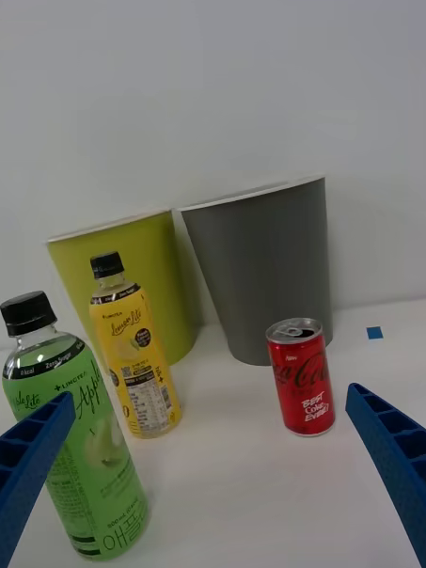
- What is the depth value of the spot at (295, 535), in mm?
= 261
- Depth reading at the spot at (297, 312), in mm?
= 481
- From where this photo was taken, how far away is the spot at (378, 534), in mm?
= 249
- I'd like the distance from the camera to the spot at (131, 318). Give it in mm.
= 373
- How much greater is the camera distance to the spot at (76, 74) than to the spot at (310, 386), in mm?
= 256
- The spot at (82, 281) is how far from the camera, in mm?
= 497
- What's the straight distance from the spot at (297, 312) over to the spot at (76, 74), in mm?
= 511
